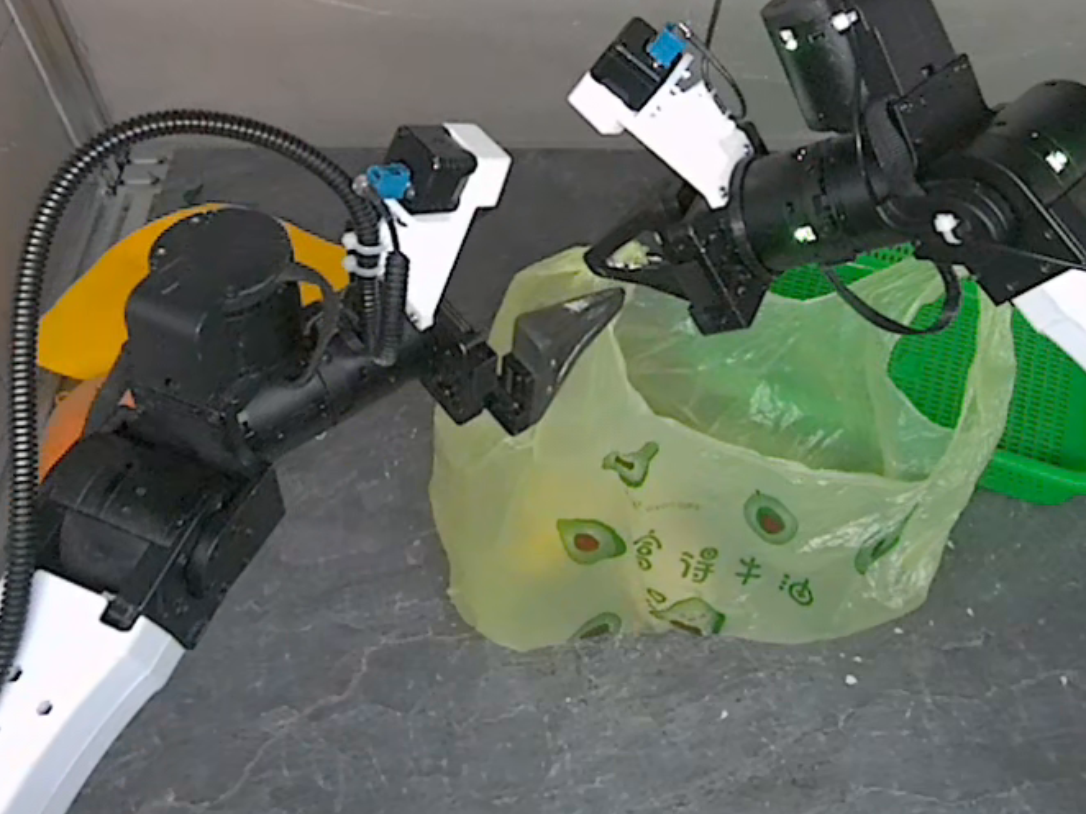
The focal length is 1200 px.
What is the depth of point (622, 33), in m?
0.557
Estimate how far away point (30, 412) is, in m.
0.462
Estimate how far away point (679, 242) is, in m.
0.557
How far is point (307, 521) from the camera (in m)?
0.975
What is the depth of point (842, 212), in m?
0.543
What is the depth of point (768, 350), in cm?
87.9
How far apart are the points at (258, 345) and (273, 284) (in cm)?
2.8
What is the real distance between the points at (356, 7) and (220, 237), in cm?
69.4
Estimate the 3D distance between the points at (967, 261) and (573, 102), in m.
0.206
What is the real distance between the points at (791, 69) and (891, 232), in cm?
8.7
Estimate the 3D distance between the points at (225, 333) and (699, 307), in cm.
22.3
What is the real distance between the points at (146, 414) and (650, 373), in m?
0.452
